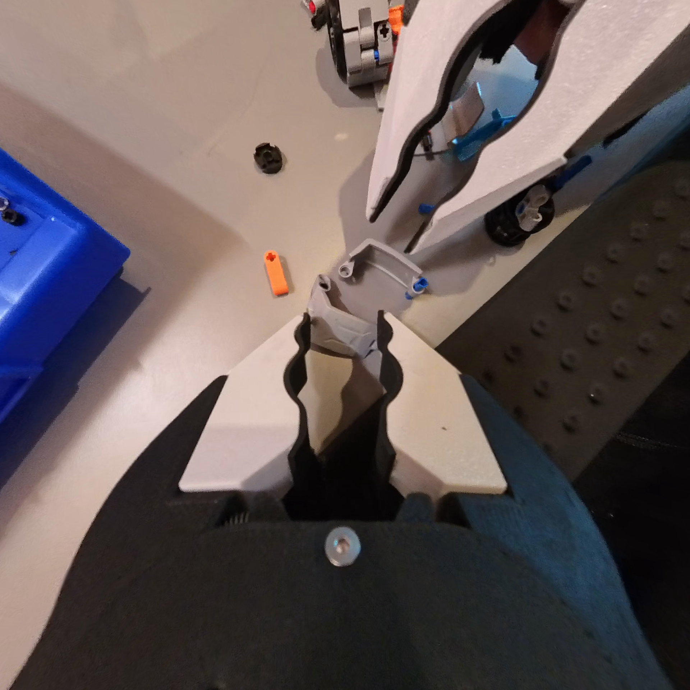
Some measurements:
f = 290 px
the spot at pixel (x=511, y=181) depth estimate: 10 centimetres
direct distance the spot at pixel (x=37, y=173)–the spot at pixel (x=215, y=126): 10 centimetres
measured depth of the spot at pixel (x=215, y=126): 17 centimetres
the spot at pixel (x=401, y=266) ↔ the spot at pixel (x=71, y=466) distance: 20 centimetres
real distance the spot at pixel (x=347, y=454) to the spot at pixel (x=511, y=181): 14 centimetres
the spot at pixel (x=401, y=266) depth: 16 centimetres
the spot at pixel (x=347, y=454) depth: 15 centimetres
